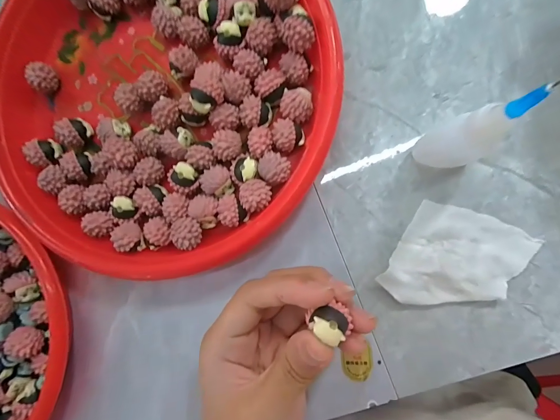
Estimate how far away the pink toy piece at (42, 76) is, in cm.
20.8
